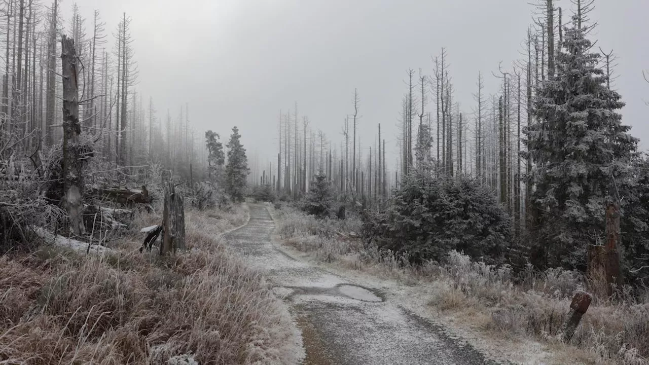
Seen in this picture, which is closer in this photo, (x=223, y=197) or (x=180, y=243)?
(x=180, y=243)

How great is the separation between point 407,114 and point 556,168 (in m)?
29.6

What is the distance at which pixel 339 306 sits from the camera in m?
5.81

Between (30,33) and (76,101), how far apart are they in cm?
2859

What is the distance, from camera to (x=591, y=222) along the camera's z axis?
31.3ft

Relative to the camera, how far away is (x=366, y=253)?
9.49 m

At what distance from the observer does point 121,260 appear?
4.39m

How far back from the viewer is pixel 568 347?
3998mm

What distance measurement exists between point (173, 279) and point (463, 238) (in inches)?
302

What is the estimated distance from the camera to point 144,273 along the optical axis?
432 cm

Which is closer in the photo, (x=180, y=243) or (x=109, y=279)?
(x=109, y=279)

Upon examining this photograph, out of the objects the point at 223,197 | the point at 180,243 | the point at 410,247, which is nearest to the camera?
the point at 180,243

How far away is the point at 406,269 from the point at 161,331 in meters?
6.42

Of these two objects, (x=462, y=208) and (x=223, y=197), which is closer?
(x=462, y=208)

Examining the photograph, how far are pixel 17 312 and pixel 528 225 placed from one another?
13.8 metres

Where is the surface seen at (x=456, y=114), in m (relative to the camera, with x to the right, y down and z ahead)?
(17.10, -8.87, 42.69)

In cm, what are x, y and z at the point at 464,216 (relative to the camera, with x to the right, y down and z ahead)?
(410, 100, 964)

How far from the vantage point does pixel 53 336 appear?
7.75 ft

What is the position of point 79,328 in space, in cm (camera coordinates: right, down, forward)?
(-209, 124, 280)

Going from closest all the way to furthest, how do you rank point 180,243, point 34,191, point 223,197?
point 34,191
point 180,243
point 223,197

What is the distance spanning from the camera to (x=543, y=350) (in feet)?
13.3

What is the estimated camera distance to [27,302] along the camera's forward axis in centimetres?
279

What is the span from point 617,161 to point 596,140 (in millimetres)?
853
